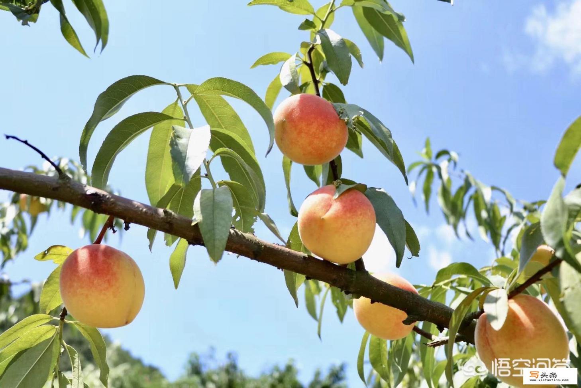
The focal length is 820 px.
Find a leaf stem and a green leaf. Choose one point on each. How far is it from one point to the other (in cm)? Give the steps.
Leaf stem: pixel (183, 105), depth ≈ 72.8 cm
Green leaf: pixel (161, 155), depth ≈ 75.4 cm
Gap across the image ≈ 4.8 cm
Depth gap = 75.4 - 72.8 = 2.6 cm
Distance = √(gap across the image² + depth gap²) = √(4.8² + 2.6²) = 5.5 cm
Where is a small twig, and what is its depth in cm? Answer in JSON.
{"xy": [41, 155], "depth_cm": 63.1}
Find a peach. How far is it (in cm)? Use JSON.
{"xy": [101, 286], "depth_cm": 67.8}
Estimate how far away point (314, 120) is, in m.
0.718
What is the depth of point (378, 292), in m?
0.697
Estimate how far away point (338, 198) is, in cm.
68.7
